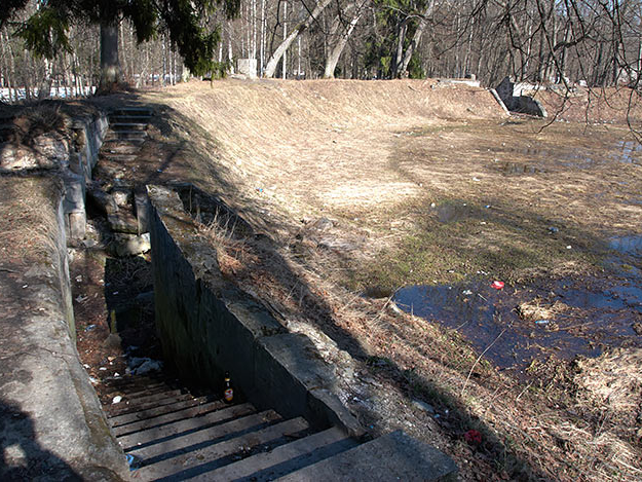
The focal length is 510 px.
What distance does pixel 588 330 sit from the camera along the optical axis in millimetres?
5710

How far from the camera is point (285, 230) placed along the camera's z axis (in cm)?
850

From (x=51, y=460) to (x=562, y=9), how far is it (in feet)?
14.5

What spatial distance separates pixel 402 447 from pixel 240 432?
3.53 ft

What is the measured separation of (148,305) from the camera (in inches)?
267

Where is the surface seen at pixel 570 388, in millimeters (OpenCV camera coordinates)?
(2298, 1362, 4641)

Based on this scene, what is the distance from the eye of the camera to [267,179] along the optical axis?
40.1ft

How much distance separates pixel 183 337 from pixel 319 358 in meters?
2.23

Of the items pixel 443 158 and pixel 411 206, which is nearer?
pixel 411 206

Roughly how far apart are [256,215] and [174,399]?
15.4 feet

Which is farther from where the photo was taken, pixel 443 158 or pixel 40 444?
pixel 443 158

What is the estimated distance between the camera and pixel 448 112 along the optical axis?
26.2 metres

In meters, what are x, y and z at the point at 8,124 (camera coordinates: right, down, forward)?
(-4.84, -1.80, 7.97)

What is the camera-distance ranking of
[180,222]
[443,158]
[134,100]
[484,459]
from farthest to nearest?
[443,158], [134,100], [180,222], [484,459]

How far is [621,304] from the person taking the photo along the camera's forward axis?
634 cm

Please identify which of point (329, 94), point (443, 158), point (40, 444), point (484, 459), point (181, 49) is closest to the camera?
point (40, 444)

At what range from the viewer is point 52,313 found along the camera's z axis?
3.64m

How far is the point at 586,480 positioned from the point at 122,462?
2731 mm

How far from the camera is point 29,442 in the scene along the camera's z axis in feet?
7.71

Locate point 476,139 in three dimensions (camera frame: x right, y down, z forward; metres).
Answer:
(6.07, -3.98, 19.79)

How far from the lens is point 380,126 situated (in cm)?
2211

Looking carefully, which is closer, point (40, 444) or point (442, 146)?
point (40, 444)

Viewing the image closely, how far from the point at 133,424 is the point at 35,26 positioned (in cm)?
952
